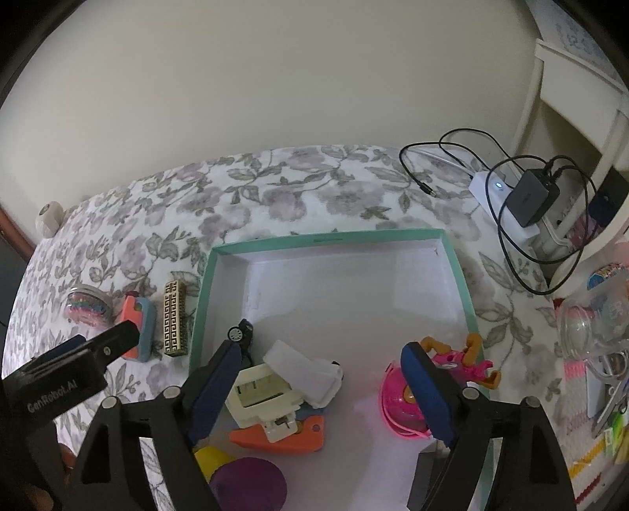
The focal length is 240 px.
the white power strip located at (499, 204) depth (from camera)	23.5 cm
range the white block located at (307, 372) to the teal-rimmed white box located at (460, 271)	15.6 cm
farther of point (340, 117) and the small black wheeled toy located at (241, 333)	Point (340, 117)
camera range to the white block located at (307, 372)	14.1 cm
